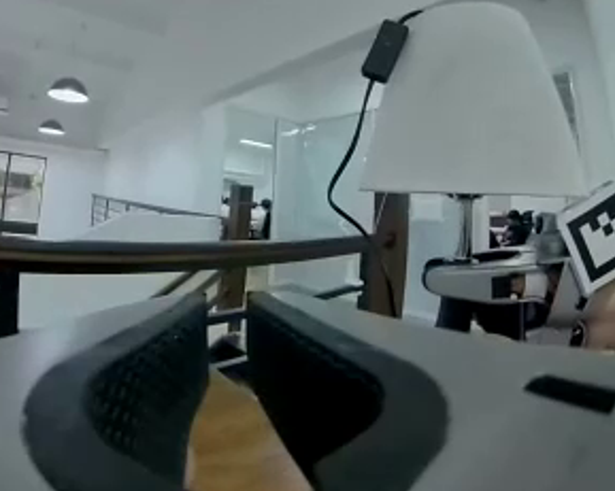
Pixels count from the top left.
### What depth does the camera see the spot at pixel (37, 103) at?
Approximately 13ft

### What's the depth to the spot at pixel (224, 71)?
Approximately 8ft

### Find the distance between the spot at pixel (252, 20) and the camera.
Approximately 7ft

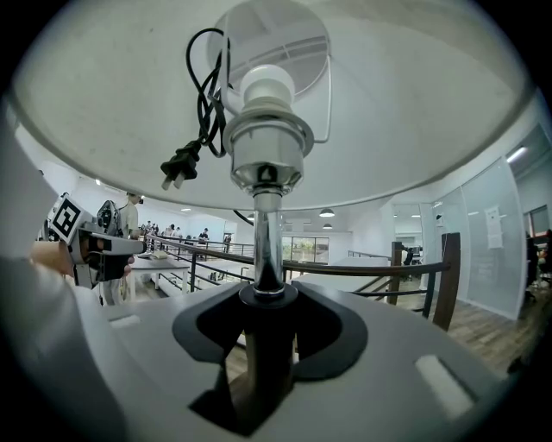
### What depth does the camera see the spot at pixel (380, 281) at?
Approximately 6ft

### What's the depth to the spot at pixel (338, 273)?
Approximately 3ft

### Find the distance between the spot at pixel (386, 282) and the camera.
Approximately 6ft

